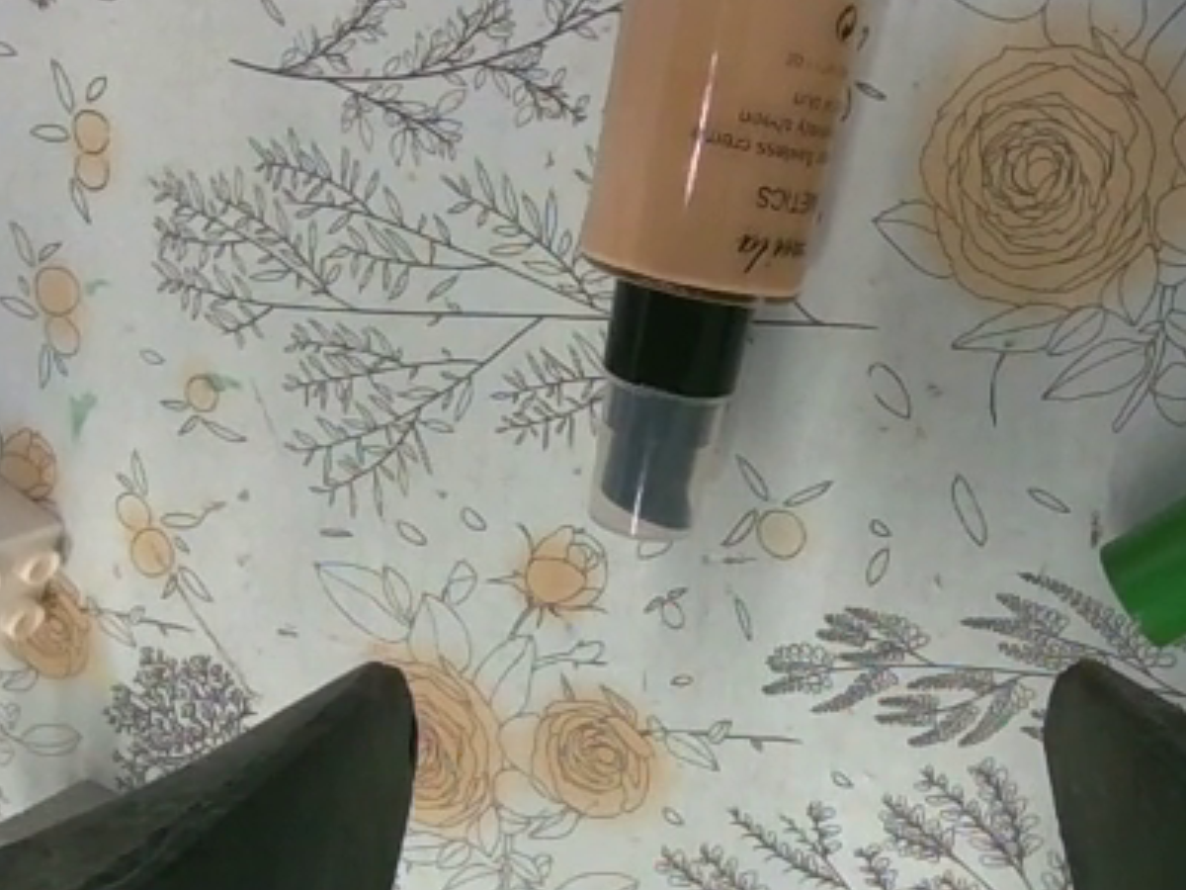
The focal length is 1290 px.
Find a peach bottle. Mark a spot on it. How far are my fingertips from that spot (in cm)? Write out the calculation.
Where the fingertips would meet: at (728, 686), depth: about 14.9 cm
Peach bottle: at (745, 1), depth: about 18.0 cm
Forward = object depth - fingertip depth = 18.0 - 14.9 = 3.1 cm
Right of the fingertips: about 0.2 cm
Down from the fingertips: about -9.2 cm
Straight-line distance = sqrt(forward^2 + right^2 + down^2) = sqrt(3.1^2 + 0.2^2 + (-9.2)^2) = 9.7 cm
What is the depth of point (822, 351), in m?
0.225
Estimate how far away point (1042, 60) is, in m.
0.201
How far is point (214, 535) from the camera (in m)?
0.284
